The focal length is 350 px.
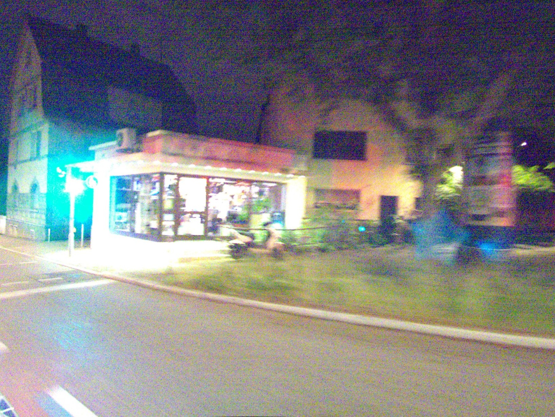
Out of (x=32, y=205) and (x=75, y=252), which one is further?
(x=32, y=205)

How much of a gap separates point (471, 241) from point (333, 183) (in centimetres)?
641

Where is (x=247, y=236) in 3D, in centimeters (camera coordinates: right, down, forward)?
(-91, 83, 1042)

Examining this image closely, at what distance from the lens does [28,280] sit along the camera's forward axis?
7808mm

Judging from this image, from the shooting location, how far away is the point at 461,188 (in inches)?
606

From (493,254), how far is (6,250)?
18843 mm

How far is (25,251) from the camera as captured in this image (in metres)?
14.3

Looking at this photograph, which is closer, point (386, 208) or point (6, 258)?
point (6, 258)

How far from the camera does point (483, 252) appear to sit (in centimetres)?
986

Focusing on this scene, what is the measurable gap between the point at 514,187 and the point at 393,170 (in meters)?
6.07

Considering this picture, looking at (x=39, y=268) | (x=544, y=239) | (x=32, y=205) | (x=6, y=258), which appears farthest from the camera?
(x=32, y=205)

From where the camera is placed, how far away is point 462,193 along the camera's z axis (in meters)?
15.4

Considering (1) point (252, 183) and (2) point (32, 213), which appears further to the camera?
(2) point (32, 213)

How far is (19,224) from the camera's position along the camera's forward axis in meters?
21.4

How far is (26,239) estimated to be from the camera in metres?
20.1

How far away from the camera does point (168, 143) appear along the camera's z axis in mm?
10903

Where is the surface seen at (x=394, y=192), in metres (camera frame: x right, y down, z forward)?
(5.15, -0.70, 15.75)

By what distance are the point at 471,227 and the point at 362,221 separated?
4161 millimetres

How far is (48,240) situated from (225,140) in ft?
43.7

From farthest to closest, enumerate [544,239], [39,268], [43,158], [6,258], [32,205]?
[32,205], [43,158], [544,239], [6,258], [39,268]

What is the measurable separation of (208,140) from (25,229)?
55.0 ft

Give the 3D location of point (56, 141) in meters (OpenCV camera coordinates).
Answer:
(-12.42, -3.66, 18.58)

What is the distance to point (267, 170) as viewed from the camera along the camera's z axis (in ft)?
38.3
